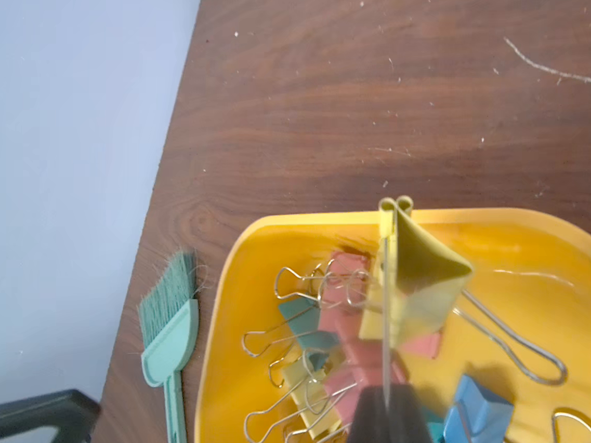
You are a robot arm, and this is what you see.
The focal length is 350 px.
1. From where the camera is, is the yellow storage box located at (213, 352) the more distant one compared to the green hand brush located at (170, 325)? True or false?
false
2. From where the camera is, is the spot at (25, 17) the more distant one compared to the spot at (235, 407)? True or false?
true
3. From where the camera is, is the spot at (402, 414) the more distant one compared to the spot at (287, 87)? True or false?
false
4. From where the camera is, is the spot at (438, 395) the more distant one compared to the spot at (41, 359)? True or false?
false
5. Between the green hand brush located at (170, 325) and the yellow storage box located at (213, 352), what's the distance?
approximately 20.9 cm
